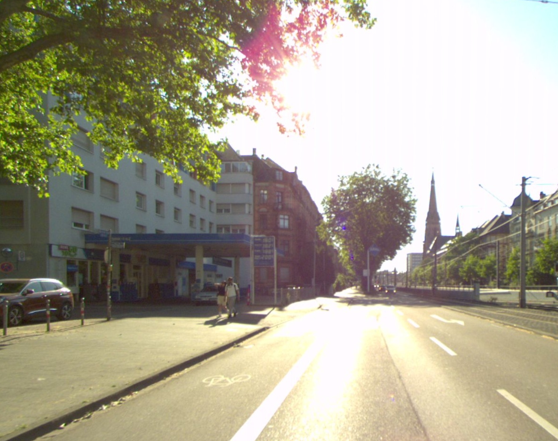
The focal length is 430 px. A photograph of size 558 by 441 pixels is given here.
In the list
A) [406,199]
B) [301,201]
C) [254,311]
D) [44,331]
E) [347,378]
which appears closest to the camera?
[347,378]

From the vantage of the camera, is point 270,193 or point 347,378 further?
point 270,193

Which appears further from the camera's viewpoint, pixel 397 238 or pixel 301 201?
pixel 301 201

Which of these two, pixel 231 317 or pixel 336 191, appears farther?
pixel 336 191

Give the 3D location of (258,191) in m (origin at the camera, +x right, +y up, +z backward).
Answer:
(-2.05, 3.71, -61.89)

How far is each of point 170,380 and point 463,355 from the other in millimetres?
5968

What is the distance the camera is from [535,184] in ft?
74.9

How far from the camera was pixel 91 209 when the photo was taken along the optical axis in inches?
1350

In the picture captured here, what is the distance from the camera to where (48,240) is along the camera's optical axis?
29.8 meters

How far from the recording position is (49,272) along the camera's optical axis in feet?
97.6

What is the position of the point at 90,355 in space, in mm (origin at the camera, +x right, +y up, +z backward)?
(-4035, -3029, -10163)

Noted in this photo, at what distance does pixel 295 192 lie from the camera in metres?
68.2

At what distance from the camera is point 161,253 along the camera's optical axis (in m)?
44.1

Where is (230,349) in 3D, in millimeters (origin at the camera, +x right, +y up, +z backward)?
(-1203, -3430, -11494)

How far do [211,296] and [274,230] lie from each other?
3237cm

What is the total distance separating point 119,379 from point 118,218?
31.3 m

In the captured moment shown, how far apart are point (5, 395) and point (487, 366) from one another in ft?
25.8

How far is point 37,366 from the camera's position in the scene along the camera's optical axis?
8883mm

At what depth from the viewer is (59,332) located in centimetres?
1461

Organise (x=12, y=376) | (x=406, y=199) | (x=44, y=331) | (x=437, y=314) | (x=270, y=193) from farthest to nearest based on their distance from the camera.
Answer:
1. (x=406, y=199)
2. (x=270, y=193)
3. (x=437, y=314)
4. (x=44, y=331)
5. (x=12, y=376)

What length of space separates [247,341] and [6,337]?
638 centimetres

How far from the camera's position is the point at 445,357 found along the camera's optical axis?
8.44 metres

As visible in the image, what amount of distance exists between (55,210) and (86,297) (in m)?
5.99
